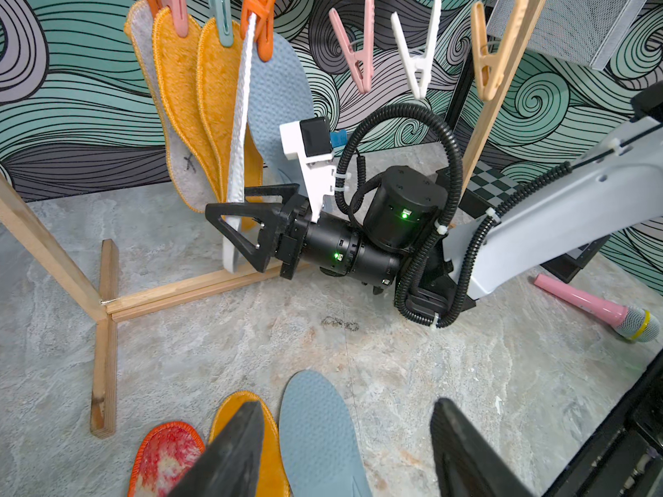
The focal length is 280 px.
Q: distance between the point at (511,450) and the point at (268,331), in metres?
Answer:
Close to 0.331 metres.
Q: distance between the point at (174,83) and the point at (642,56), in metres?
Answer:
Close to 0.847 metres.
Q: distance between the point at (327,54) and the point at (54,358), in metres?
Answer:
Close to 0.689 metres.
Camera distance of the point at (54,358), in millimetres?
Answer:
The camera is 339 millimetres from the point at (54,358).
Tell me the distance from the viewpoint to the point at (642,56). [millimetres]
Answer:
Depth: 534 millimetres.
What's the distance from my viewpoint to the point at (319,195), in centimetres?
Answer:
It's about 29.8 centimetres away.
